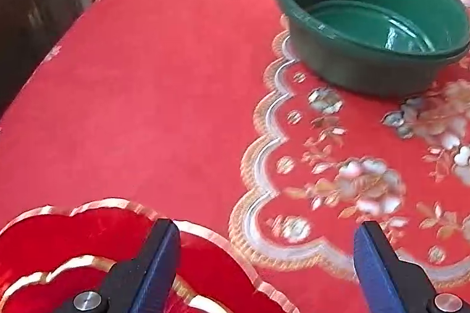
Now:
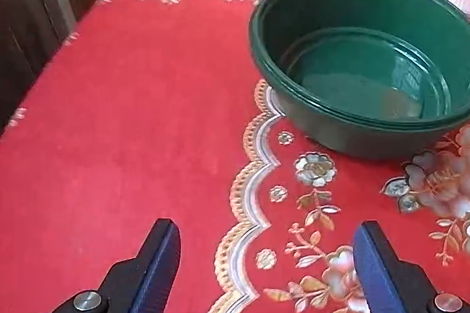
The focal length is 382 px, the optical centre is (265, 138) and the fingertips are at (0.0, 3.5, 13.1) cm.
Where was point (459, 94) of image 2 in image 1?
[444, 53]
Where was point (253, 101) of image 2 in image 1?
[271, 49]
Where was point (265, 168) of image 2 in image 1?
[283, 97]
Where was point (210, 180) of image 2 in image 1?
[235, 104]
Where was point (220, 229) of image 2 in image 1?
[245, 141]
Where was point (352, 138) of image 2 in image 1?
[358, 77]
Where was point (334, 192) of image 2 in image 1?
[342, 118]
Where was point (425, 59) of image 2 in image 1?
[415, 28]
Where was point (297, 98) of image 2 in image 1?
[319, 34]
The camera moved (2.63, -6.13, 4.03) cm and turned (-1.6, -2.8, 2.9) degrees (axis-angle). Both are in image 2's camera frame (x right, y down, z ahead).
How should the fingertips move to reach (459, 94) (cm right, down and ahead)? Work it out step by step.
Same point in image 1: (444, 53)
Lens distortion: too large to triangulate
Estimated depth ≈ 26.2 cm
Right of the camera ≈ 14.7 cm
Down from the camera ≈ -3.4 cm
Offset = (right, down, depth) − fingertips = (14.7, -3.4, 26.2) − (0.0, 3.5, 13.1) = (14.7, -6.9, 13.1) cm
Would the fingertips close on that exact spot? no
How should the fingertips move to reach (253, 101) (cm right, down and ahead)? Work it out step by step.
Same point in image 1: (271, 49)
Lens distortion: small
Corrected for the turn = (271, 49) rotated by (1.6, 2.8, -2.9) degrees = (285, 37)
Parallax in y = 37 − 101 = -64 px
Pixels from centre = 37 − 138 = -101 px
Depth = (focal length × move down − pixels from centre × move ahead) / parallax = (382 × (-6.13) − (-101) × 4.03) / (-64) = (-2341.66 − (-407.03)) / (-64) = -1934.63 / (-64) = 30.2 cm
Right of the camera = (x − centre x) × depth / focal length = (253 − 265) × 30.2 / 382 = -0.9 cm
Down from the camera = (y − centre y) × depth / focal length = (101 − 138) × 30.2 / 382 = -2.9 cm
Offset = (right, down, depth) − fingertips = (-0.9, -2.9, 30.2) − (0.0, 3.5, 13.1) = (-0.9, -6.4, 17.1) cm
Would the fingertips close on that exact spot? no
